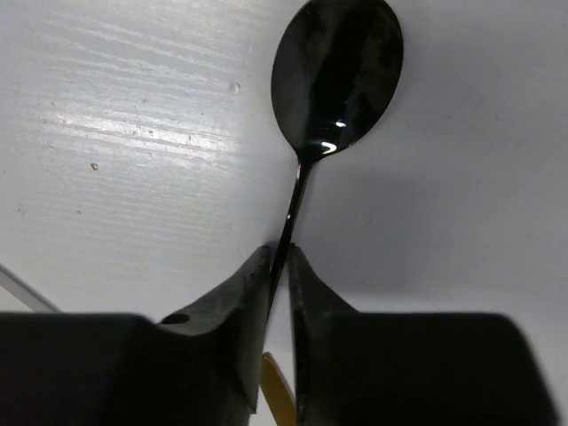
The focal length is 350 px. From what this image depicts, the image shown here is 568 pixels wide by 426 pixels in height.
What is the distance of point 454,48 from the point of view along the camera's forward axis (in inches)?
4.35

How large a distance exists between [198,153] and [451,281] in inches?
4.70

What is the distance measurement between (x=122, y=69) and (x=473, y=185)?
0.432 ft

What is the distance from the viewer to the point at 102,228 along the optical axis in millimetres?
142

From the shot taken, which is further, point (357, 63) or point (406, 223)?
point (406, 223)

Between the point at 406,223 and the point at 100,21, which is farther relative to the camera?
the point at 406,223

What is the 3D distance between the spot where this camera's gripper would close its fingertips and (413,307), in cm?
6.7

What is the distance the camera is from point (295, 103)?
115 mm

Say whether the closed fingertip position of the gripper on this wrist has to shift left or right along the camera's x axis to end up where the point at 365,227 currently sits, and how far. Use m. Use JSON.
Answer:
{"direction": "right", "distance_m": 0.035}

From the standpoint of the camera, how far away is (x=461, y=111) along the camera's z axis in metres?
0.120

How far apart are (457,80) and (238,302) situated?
0.325 ft

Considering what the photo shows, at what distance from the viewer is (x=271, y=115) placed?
120 mm

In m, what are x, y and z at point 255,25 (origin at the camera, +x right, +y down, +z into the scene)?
(-0.011, -0.058, 0.108)

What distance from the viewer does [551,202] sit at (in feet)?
0.444

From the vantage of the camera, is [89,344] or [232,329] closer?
[89,344]

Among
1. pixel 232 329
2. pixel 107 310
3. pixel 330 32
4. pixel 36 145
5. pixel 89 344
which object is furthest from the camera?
pixel 107 310

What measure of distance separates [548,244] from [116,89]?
6.99 inches

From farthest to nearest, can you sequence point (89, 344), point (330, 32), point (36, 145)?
point (36, 145)
point (330, 32)
point (89, 344)

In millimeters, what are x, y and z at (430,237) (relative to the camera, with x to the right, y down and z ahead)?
(57, 11, 143)

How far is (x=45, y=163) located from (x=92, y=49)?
4.8 centimetres

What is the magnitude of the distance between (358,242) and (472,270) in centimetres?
5.2

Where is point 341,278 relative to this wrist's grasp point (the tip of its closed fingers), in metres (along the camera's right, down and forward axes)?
(0.027, 0.011, 0.003)

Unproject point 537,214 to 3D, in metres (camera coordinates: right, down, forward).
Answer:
(0.098, 0.001, 0.138)

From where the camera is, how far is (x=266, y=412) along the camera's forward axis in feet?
0.644

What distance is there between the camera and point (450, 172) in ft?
0.427

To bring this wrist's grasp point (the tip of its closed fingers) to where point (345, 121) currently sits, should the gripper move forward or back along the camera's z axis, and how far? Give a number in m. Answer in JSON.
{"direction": "back", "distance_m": 0.033}

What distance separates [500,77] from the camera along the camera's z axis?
114mm
